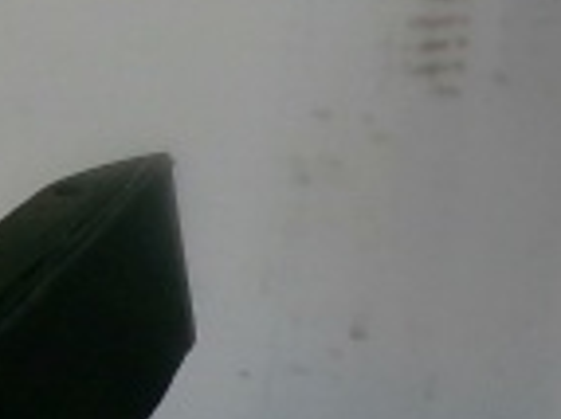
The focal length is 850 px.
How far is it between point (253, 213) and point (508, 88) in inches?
5.28

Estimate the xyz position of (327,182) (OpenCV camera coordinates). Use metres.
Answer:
(0.023, -0.013, 0.404)

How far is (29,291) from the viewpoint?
2.99 inches

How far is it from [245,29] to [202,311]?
137 millimetres

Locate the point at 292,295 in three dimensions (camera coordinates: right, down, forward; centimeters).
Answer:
(0.8, 4.0, 40.7)

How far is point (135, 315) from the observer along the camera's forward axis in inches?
3.56

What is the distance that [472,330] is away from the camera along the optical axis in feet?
1.220

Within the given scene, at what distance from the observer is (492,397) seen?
1.202 ft

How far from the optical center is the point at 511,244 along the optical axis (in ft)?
1.205

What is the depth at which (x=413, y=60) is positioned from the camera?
39.1 centimetres

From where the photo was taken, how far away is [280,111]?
16.39 inches

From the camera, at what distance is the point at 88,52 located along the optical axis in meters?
0.461

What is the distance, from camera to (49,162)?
465 millimetres

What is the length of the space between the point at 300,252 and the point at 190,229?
0.057m

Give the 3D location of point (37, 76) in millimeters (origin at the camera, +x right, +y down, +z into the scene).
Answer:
(-119, -69, 472)

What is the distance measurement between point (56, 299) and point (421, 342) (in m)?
0.318
